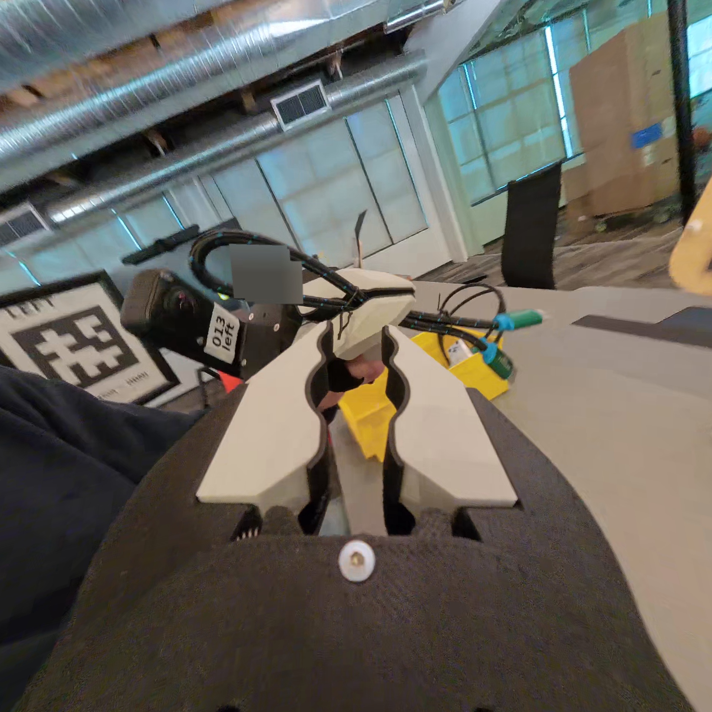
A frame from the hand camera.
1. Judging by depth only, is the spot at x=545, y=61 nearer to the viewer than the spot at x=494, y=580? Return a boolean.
false
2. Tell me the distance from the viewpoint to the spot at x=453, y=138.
4.77 m
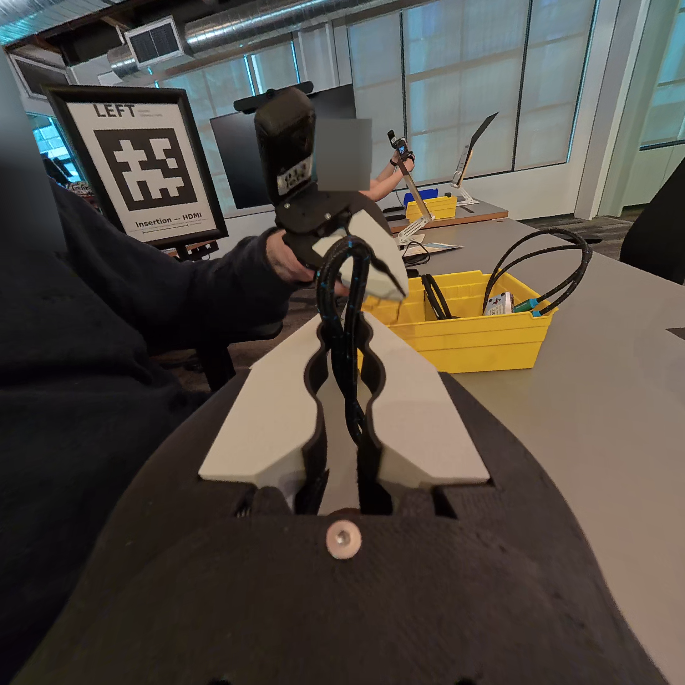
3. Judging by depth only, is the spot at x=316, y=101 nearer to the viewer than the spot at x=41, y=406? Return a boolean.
false
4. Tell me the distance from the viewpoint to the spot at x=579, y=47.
3.58 m
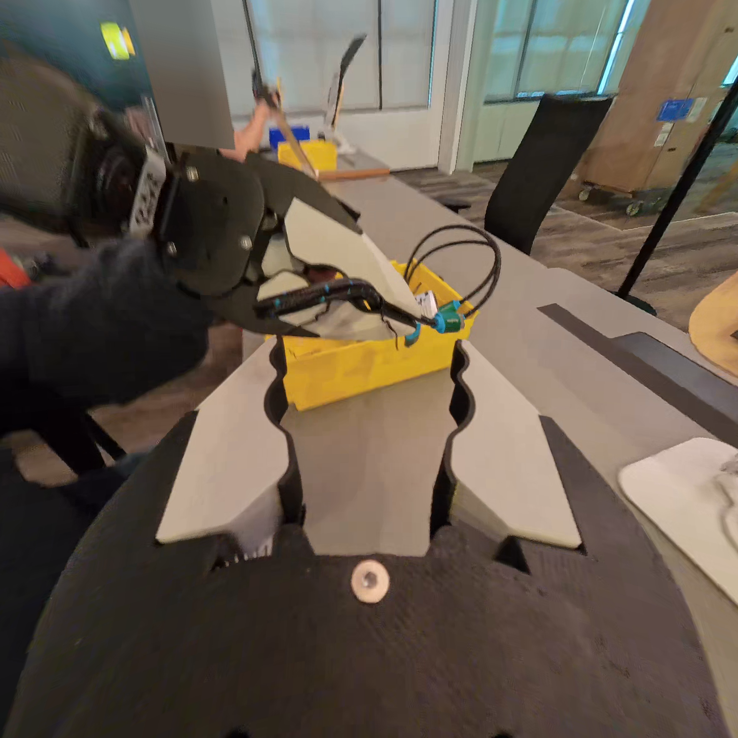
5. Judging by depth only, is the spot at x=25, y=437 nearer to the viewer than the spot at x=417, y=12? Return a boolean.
true
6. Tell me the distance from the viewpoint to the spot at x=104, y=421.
1.36 m
